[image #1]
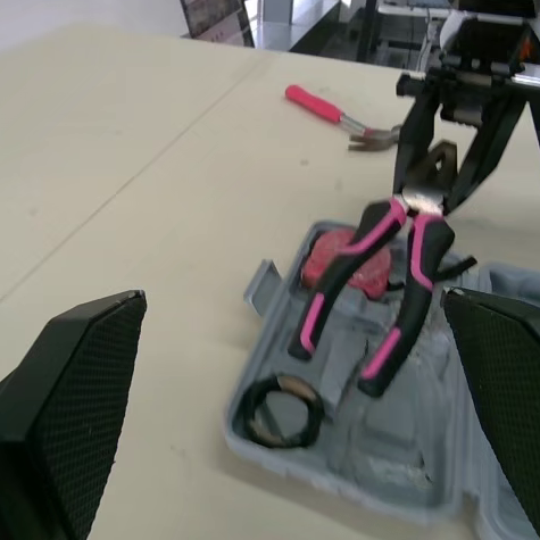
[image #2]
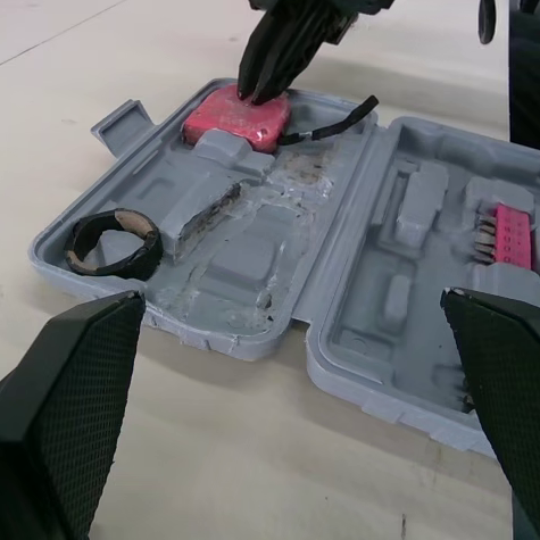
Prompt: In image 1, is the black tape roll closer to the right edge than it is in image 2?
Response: Yes.

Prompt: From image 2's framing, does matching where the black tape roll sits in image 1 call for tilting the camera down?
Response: No.

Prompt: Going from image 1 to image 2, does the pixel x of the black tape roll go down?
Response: Yes.

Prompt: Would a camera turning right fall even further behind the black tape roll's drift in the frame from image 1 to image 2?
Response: Yes.

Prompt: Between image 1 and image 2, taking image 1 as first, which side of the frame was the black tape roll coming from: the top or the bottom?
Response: The bottom.

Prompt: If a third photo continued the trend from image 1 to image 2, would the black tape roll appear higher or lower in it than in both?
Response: Higher.

